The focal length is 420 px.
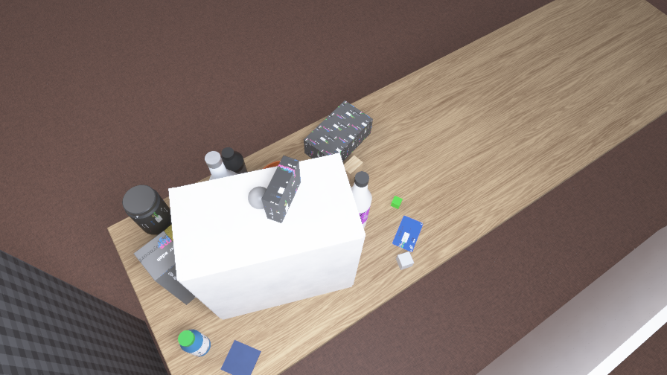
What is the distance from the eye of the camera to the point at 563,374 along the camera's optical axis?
890 mm

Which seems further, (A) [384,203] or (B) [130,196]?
(A) [384,203]

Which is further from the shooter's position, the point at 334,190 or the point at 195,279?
the point at 334,190

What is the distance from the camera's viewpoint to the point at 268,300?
3.023ft

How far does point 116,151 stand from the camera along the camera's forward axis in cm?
205.4

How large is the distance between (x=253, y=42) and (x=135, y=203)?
1.680 m

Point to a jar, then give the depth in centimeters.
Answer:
(147, 209), 95.4 centimeters

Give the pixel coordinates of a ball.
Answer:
[256, 197]

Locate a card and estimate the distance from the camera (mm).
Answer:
(407,234), 1076 mm

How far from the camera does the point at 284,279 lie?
2.680 ft

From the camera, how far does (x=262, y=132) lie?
2123 millimetres

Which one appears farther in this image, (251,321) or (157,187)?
(157,187)

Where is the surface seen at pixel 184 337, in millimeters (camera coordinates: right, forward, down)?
(-295, 841, 297)

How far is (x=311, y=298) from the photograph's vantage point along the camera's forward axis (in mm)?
996

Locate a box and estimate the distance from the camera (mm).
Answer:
(163,265), 809 mm

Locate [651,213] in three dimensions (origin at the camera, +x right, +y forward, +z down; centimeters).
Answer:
(147.1, 196.4, 11.9)

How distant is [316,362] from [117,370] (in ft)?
2.361

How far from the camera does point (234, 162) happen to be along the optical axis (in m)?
1.037

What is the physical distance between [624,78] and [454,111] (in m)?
0.573

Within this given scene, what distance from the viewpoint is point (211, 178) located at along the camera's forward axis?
88.1 centimetres

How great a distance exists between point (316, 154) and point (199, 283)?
0.519m
